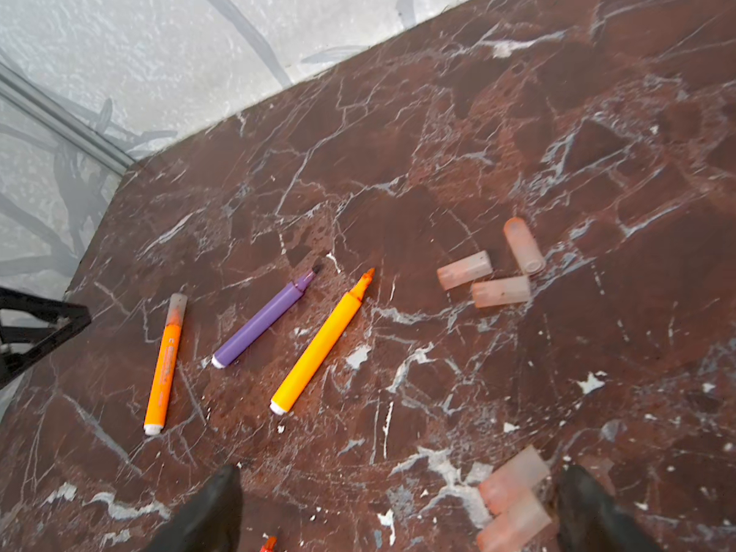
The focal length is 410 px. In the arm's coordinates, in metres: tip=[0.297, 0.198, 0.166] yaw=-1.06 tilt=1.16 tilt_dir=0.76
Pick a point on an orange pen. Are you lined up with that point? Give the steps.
Orange pen: at (166, 360)
Spot straight below the gripper: (548, 525)
Error right in the image ≈ -0.328 m
Error up in the image ≈ 0.140 m
Image right, in the arm's axes = (cos(yaw), sin(yaw)) = (cos(-1.06), sin(-1.06)) = (0.489, -0.872)
Image up, in the arm's axes = (-sin(yaw), cos(yaw)) = (0.872, 0.489)
Move = error right * image right + error up * image up = -0.328 * (0.489, -0.872) + 0.140 * (0.872, 0.489) = (-0.038, 0.354) m
New position = tip + move = (0.297, 0.198) + (-0.038, 0.354) = (0.259, 0.552) m
Distance to move = sqrt((-0.038)^2 + 0.354^2) = 0.356 m
Lined up (within 0.02 m)? 0.356 >= 0.02, so no
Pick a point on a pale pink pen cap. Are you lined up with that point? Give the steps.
Pale pink pen cap: at (521, 242)
Spot straight below the gripper: (548, 525)
Error right in the image ≈ 0.019 m (as if seen from straight overhead; perspective puts the point's pixel left of the landing spot)
Error up in the image ≈ 0.146 m
Image right, in the arm's axes = (cos(yaw), sin(yaw)) = (cos(-1.06), sin(-1.06)) = (0.489, -0.872)
Image up, in the arm's axes = (-sin(yaw), cos(yaw)) = (0.872, 0.489)
Move = error right * image right + error up * image up = 0.019 * (0.489, -0.872) + 0.146 * (0.872, 0.489) = (0.137, 0.055) m
New position = tip + move = (0.297, 0.198) + (0.137, 0.055) = (0.434, 0.253) m
Distance to move = sqrt(0.137^2 + 0.055^2) = 0.148 m
Lined up (within 0.02 m)? 0.148 >= 0.02, so no
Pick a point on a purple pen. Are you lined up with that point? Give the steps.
Purple pen: at (293, 291)
Spot straight below the gripper: (548, 525)
Error right in the image ≈ -0.175 m
Error up in the image ≈ 0.167 m
Image right, in the arm's axes = (cos(yaw), sin(yaw)) = (cos(-1.06), sin(-1.06)) = (0.489, -0.872)
Image up, in the arm's axes = (-sin(yaw), cos(yaw)) = (0.872, 0.489)
Move = error right * image right + error up * image up = -0.175 * (0.489, -0.872) + 0.167 * (0.872, 0.489) = (0.060, 0.234) m
New position = tip + move = (0.297, 0.198) + (0.060, 0.234) = (0.357, 0.432) m
Distance to move = sqrt(0.060^2 + 0.234^2) = 0.242 m
Lined up (within 0.02 m)? 0.242 >= 0.02, so no
